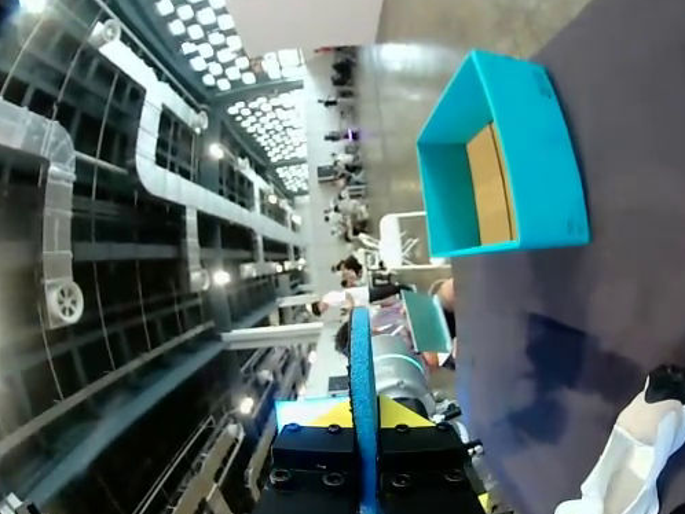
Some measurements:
camera range to the surface at 317,495 (metres): 0.06
camera-nearest of the surface at 504,351 and the insole near 362,364: insole near 362,364
nearest to cam (the surface at 550,124|the surface at 431,98): surface at 550,124
the surface at 385,110 z-depth (metres): 4.78
